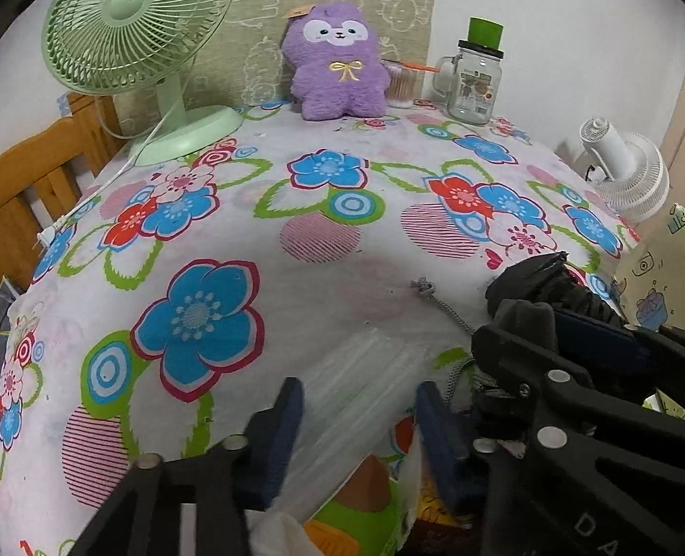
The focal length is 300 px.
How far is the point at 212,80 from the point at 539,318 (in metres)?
0.549

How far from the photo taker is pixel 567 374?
0.065m

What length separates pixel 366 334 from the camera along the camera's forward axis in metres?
0.153

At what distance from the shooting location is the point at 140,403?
12.1 cm

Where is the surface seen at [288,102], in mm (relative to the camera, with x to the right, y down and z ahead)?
(-92, -299, 442)

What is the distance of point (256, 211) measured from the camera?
0.223 m

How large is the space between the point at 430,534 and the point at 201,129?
0.425 meters

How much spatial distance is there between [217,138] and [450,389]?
0.377 meters

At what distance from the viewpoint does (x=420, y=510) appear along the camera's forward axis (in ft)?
0.198

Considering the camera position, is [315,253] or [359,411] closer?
[359,411]

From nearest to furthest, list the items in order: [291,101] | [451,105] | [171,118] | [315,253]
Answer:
[315,253] < [171,118] < [451,105] < [291,101]

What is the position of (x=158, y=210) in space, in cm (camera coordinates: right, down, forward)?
(-16.7, -6.5, 23.2)

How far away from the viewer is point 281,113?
40.0cm

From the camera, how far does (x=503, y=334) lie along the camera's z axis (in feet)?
0.328

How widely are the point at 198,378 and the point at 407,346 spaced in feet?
0.355

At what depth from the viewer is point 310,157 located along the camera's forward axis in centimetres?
28.6

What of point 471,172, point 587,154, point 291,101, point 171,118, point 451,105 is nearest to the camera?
point 471,172

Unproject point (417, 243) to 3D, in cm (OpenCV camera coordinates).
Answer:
(5.1, -2.4, 20.0)

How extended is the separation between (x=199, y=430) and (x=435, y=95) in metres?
0.588

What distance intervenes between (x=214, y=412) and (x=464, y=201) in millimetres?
241

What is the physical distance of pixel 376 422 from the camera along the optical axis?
0.122m

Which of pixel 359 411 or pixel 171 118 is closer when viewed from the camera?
pixel 359 411

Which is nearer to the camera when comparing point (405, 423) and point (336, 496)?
point (336, 496)
